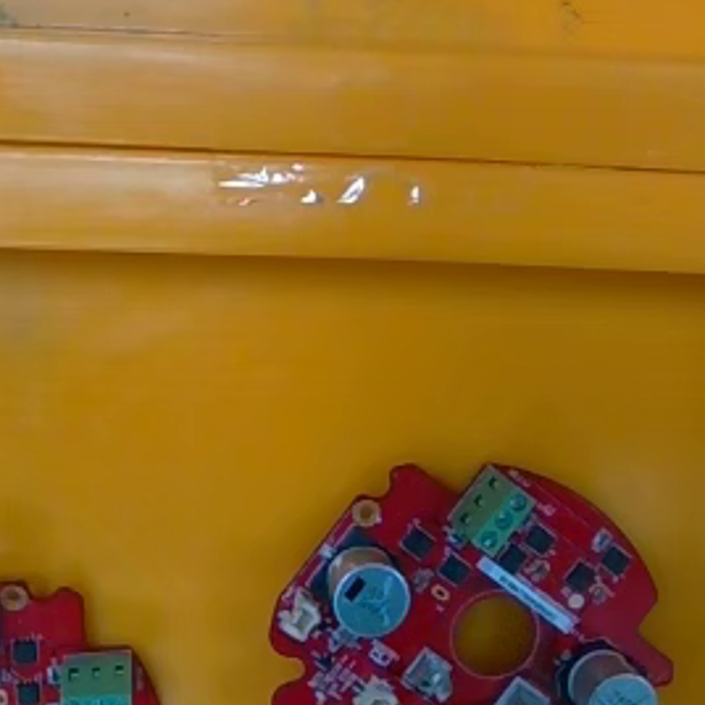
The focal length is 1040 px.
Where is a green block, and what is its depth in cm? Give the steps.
Position in the image: (85, 682)
Opposite edges: (61, 687), (130, 687)
Apparent size = 130 - 61 = 69 px
True size ≈ 1.5 cm
Depth = focal length * true size / apparent size = 1040 * 1.5 / 69 = 22.6 cm
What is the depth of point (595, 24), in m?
0.21
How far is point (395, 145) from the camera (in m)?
0.15
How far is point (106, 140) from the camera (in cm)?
15.1
